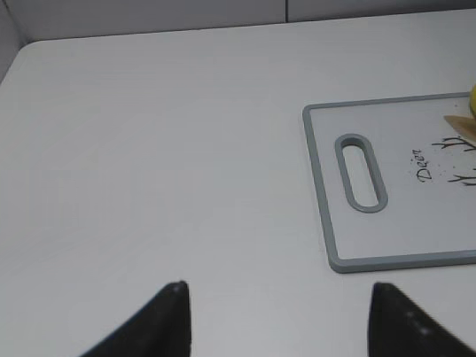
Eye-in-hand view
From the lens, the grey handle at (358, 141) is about 480 millimeters away.
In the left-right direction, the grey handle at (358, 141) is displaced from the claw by 92 millimeters to the right.
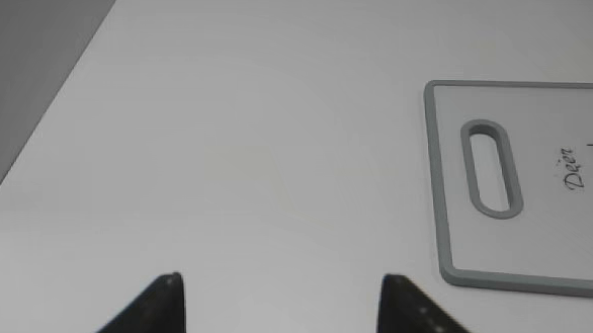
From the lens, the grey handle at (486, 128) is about 460 millimeters away.
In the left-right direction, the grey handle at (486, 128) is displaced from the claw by 193 millimeters to the right.
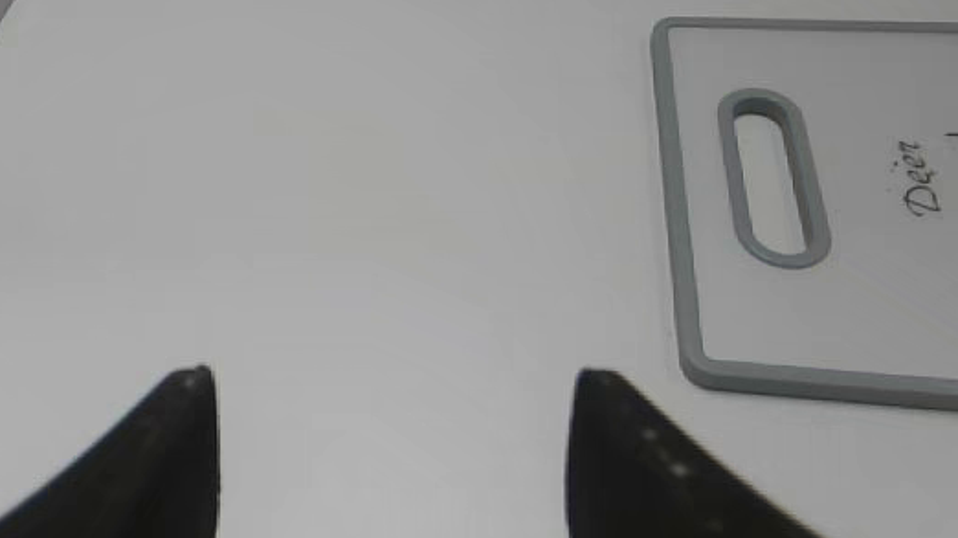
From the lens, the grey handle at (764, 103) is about 458 millimeters away.
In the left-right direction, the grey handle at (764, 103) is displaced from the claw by 192 millimeters to the right.
